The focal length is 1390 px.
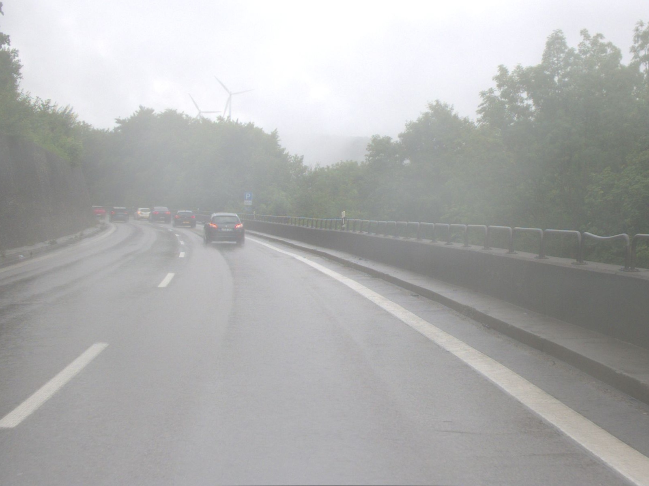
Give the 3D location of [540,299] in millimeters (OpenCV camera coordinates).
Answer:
(2957, 774, 19034)

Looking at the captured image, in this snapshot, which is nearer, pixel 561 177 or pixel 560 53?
pixel 560 53

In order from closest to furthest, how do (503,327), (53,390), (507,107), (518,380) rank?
(53,390), (518,380), (503,327), (507,107)

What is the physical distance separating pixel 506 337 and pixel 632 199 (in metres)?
32.3

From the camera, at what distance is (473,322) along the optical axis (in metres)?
19.2

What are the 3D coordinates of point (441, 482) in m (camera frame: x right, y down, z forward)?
(0.68, 1.38, 8.03)

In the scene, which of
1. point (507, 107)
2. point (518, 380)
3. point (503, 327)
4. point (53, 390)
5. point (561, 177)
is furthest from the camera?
point (561, 177)

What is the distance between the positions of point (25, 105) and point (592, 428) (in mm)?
45033

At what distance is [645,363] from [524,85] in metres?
50.1

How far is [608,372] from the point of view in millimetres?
12444

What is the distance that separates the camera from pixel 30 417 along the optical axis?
9.97 metres

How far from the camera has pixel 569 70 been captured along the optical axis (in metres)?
60.6

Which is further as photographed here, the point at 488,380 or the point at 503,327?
the point at 503,327

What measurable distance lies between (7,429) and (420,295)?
16.3 m

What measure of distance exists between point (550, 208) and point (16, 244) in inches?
1008

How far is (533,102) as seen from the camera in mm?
63498

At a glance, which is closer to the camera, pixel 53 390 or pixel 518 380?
pixel 53 390

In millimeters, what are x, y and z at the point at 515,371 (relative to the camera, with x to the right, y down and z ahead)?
(1856, 1242, 13510)

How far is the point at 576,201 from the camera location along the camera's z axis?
2703 inches

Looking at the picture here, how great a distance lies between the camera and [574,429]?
10.0m

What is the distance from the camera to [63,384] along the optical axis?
473 inches

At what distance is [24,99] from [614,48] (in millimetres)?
26122

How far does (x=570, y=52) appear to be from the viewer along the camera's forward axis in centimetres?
6080
